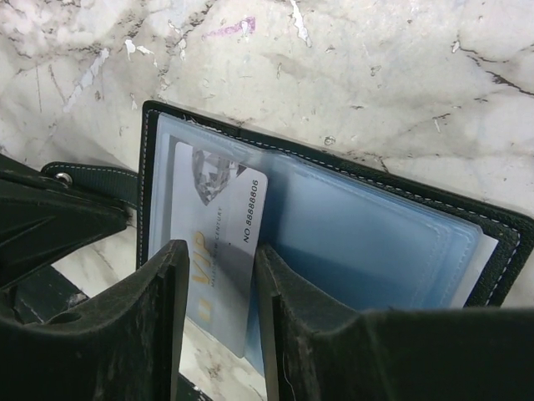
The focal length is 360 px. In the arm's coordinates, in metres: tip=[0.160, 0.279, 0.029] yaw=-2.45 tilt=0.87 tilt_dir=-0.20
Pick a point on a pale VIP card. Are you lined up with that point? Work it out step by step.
Pale VIP card: pixel (219, 187)
Going straight down, the gripper lands at: (225, 246)
Gap right in the picture ≈ -0.002 m
Gap up in the picture ≈ 0.025 m
Picture right, in the arm's axes = (cos(yaw), sin(yaw)) = (cos(-2.45), sin(-2.45)) = (-0.770, -0.638)
Picture up, in the arm's axes = (-sin(yaw), cos(yaw)) = (0.638, -0.770)
Move = gap right × picture right + gap up × picture up = -0.002 × (-0.770, -0.638) + 0.025 × (0.638, -0.770) = (0.017, -0.018) m
Target = tip + move = (0.160, 0.279) + (0.017, -0.018) = (0.177, 0.261) m
Distance to move = √(0.017² + (-0.018)²) = 0.025 m
Lined up (within 0.02 m)? 0.025 ≥ 0.02, so no
